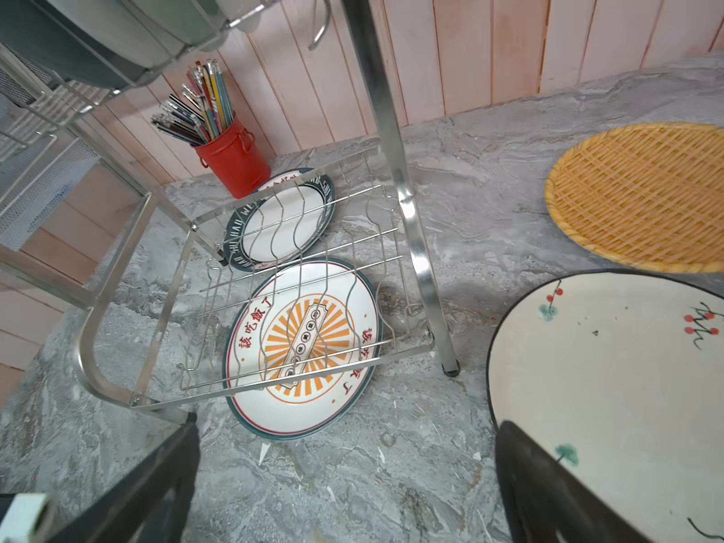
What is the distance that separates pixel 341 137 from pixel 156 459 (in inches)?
23.26

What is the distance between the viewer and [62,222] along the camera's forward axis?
0.634m

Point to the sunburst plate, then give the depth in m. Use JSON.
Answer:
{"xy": [304, 347], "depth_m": 0.357}

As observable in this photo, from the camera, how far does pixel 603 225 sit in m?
0.310

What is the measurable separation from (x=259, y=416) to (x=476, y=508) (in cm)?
20.9

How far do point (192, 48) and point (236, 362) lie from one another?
1.025 feet

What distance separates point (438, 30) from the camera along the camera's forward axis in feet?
1.431

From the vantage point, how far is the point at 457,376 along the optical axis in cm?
29.0

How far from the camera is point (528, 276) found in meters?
0.319

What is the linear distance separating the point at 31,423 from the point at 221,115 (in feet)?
1.771

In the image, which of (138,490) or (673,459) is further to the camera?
(673,459)

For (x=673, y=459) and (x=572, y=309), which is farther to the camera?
(x=572, y=309)

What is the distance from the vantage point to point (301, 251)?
0.427 m

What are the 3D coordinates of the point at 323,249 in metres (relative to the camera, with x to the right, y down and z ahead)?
(-0.058, -0.030, 0.433)

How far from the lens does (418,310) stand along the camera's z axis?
0.337 m

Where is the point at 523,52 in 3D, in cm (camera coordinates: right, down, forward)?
(22.9, -29.3, 44.2)

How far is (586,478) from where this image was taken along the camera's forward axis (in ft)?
0.731

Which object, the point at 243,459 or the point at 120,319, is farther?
the point at 120,319

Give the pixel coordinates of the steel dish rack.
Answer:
(384, 140)

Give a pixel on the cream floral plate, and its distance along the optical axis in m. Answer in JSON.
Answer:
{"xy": [637, 376], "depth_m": 0.244}
